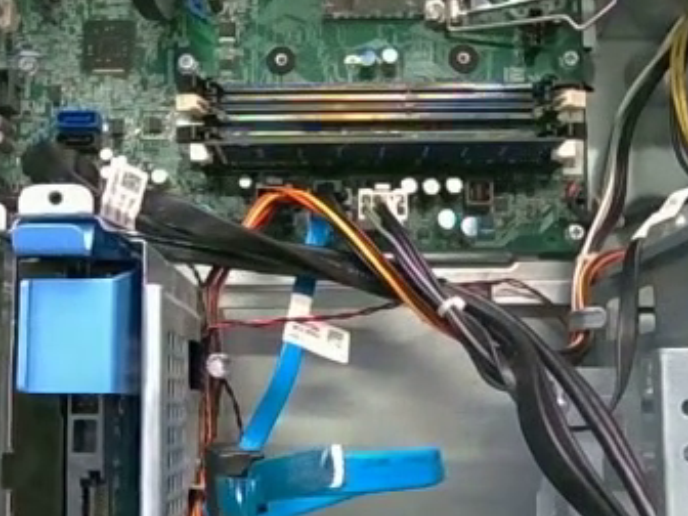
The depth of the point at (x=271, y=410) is 27 cm.
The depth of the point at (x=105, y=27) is 34 cm.
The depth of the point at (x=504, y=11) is 35 cm.
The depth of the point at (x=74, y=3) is 35 cm.
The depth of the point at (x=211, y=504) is 24 cm.
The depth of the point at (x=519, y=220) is 33 cm.
